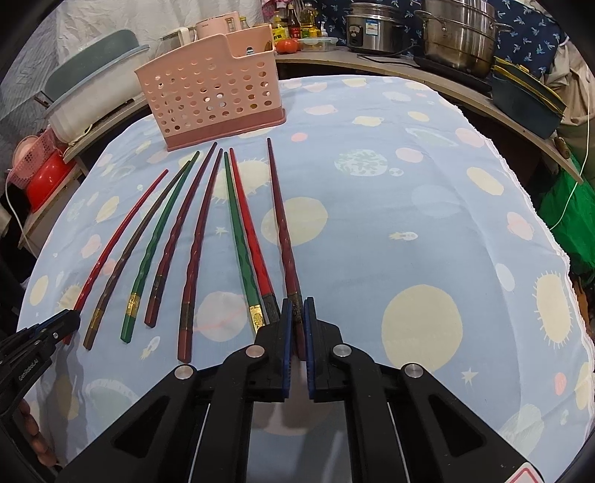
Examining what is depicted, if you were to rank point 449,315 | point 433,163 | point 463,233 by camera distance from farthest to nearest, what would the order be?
point 433,163
point 463,233
point 449,315

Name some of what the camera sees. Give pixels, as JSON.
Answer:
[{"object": "dark green box", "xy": [524, 100]}]

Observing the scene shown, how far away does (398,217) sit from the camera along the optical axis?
0.163 meters

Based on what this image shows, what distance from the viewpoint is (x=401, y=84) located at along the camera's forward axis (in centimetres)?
34.2

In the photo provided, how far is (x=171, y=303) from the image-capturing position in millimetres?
145

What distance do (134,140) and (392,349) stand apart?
0.537 m

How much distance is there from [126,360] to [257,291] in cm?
11.6

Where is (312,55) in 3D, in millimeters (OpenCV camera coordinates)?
(51, -742, 644)

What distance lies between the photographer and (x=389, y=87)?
13.02 inches

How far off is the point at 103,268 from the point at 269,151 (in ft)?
0.724

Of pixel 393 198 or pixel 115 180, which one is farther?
pixel 115 180

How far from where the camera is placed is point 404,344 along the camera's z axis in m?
0.111

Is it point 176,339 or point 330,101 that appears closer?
point 176,339

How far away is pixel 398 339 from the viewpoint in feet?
0.372

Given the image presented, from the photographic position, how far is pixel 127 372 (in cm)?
11.3

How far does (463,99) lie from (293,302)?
61.1cm

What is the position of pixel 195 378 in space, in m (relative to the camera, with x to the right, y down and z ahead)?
(-0.033, 0.040, 0.059)

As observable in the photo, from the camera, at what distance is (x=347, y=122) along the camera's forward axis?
0.261 metres
